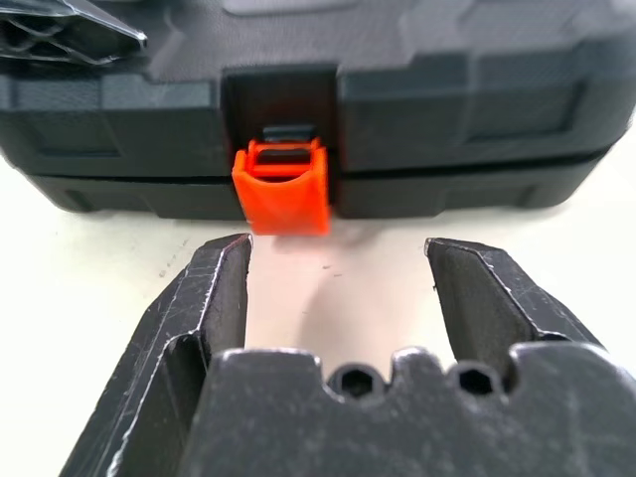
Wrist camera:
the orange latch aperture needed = 2.8 centimetres
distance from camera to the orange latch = 12.3 centimetres
